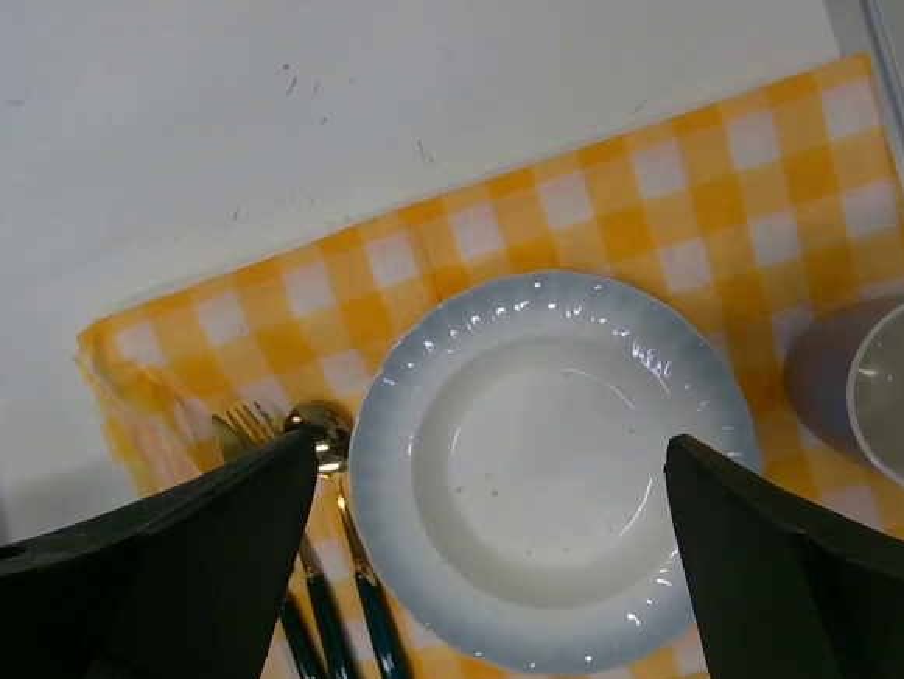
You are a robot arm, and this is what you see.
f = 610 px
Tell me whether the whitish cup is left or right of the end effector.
Right
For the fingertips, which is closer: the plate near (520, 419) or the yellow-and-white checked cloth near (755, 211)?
The plate
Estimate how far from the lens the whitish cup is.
32.1 cm
